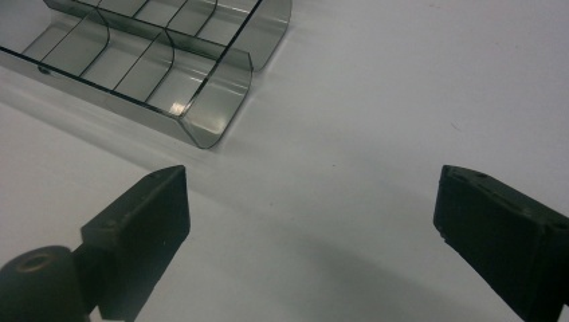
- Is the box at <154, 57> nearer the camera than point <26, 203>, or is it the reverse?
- Point <26, 203>
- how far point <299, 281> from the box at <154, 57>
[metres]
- About 0.180 metres
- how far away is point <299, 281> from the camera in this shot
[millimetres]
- About 140 millimetres
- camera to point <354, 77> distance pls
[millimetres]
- About 191 millimetres
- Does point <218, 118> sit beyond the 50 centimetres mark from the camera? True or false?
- False
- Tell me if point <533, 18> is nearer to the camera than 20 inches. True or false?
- True
